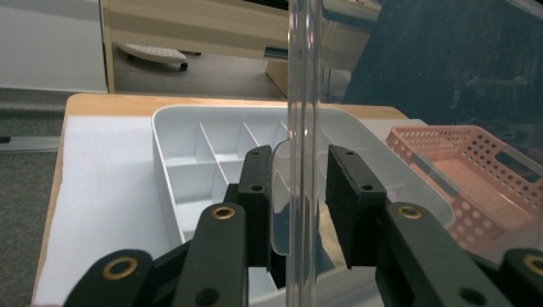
Between point (110, 115) and point (366, 87), the object deeper in the scene is point (110, 115).
When point (378, 92) and point (242, 44) are compared by camera distance, the farther is point (242, 44).
Point (282, 133) lies at roughly 41.6 cm from the camera.
The Euclidean distance from point (110, 115) to point (282, 133) measures 26.3 cm.
